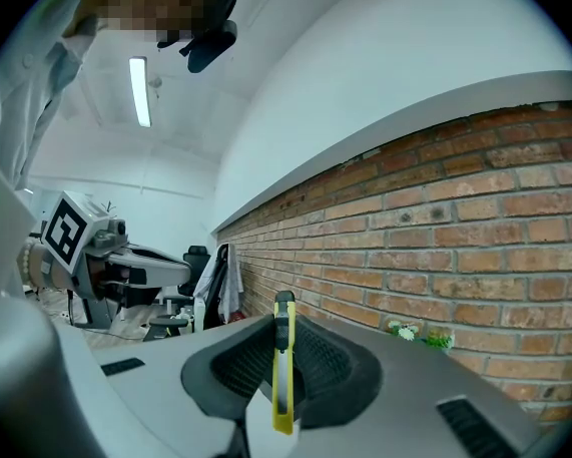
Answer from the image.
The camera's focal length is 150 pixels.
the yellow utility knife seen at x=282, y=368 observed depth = 8.5 cm
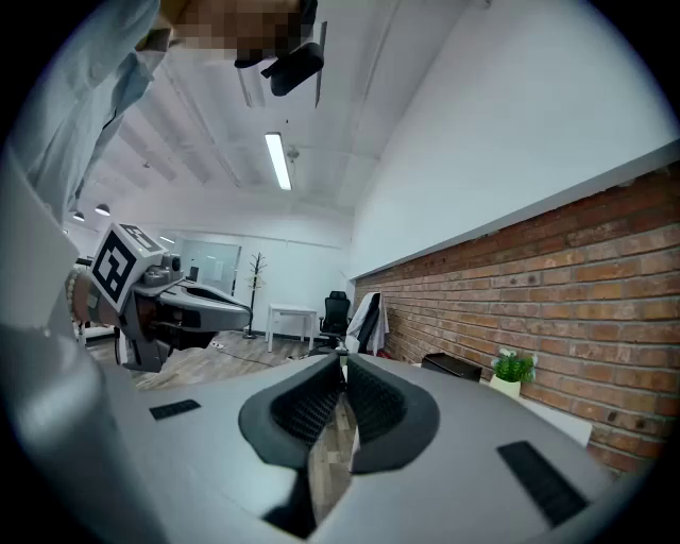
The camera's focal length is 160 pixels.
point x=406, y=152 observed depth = 126.2 cm
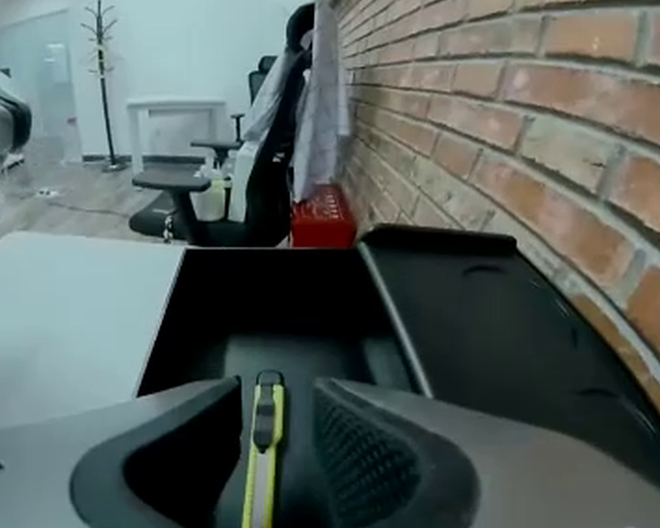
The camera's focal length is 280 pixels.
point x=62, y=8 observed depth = 138.5 cm
